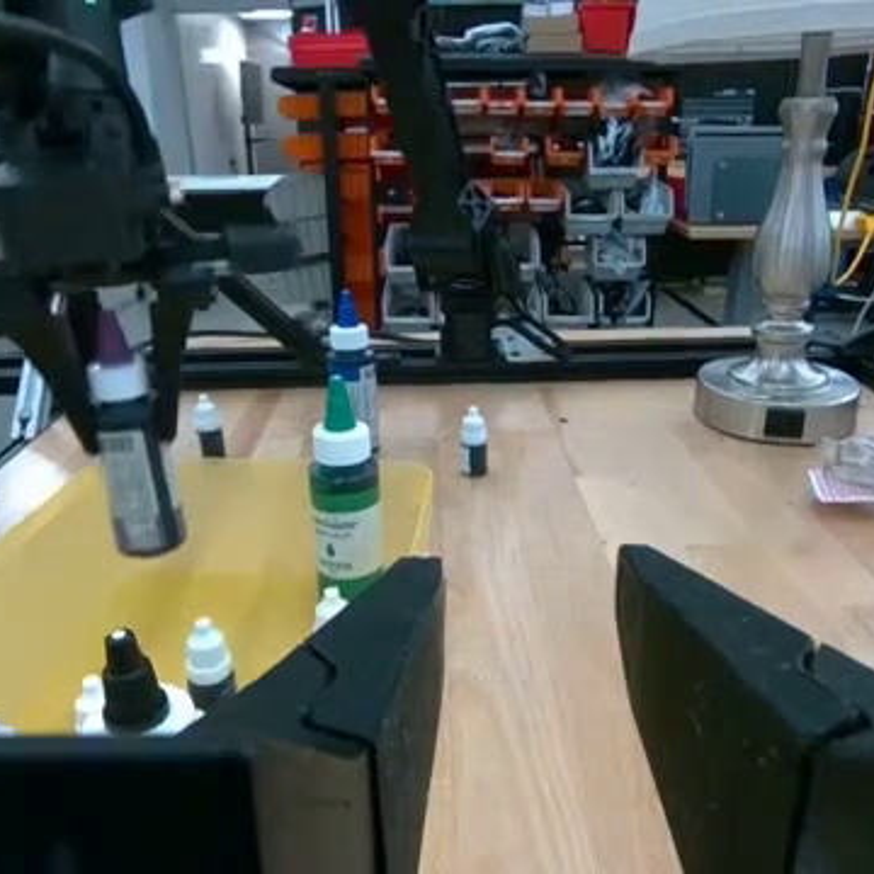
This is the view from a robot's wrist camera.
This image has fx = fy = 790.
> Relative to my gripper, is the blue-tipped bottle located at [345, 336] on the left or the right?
left
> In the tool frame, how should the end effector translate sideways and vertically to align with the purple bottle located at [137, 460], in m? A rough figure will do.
0.16 m to the left; 0.08 m down
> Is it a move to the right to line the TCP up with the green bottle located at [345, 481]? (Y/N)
N
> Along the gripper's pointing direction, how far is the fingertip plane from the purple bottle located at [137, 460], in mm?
244 mm
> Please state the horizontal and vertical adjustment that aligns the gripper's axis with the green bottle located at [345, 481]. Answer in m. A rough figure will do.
0.06 m to the left; 0.09 m down
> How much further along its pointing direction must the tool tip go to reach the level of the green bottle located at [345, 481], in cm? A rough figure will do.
24 cm
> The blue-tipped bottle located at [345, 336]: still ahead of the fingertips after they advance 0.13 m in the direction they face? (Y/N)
Y
